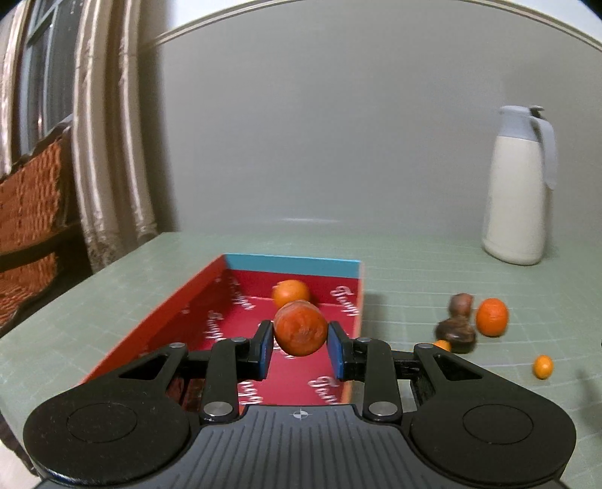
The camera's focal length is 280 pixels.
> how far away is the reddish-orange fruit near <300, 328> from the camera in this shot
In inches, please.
About 5.3 in from the camera.
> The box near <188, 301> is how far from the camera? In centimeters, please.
26.5 cm, roughly.
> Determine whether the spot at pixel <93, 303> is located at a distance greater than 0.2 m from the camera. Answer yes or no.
yes
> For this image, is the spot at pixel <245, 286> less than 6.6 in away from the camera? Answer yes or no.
no
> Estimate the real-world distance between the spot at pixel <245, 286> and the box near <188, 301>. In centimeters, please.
My estimate is 8.7 cm.
